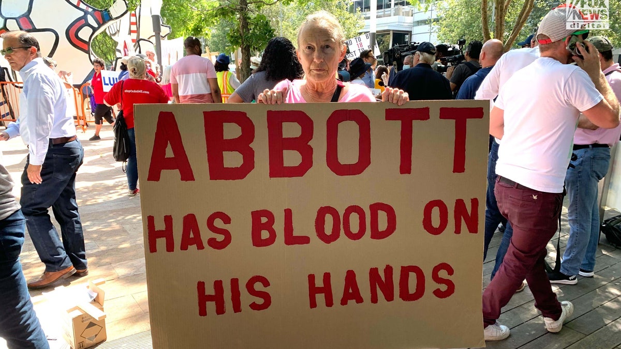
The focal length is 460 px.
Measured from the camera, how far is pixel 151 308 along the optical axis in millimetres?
1667

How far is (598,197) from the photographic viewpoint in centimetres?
427

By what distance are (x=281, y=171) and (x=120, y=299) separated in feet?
7.59

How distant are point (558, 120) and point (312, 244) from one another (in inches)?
58.2

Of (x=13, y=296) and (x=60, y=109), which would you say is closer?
(x=13, y=296)

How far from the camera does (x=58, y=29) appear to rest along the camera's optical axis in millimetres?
15742

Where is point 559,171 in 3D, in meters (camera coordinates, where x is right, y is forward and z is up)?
(1.27, 2.37, 0.02)

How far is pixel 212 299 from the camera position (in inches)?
67.3

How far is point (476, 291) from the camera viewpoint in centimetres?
187

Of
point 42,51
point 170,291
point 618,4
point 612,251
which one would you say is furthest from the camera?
point 618,4

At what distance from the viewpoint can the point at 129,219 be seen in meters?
5.24

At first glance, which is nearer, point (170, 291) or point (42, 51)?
point (170, 291)

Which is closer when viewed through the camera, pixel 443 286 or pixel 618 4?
pixel 443 286

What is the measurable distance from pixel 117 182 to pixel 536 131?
6163 millimetres

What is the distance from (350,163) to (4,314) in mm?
1730

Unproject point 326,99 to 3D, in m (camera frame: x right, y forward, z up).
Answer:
(0.07, 2.10, 0.34)

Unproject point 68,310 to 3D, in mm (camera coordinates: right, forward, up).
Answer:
(-1446, 2764, -815)

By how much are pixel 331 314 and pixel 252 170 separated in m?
0.64

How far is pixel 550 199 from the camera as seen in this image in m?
2.38

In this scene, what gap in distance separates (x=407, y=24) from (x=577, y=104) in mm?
58478

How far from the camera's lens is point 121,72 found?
963 centimetres

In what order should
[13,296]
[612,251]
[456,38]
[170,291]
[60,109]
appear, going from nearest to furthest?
[170,291] → [13,296] → [60,109] → [612,251] → [456,38]

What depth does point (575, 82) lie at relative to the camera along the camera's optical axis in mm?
2258
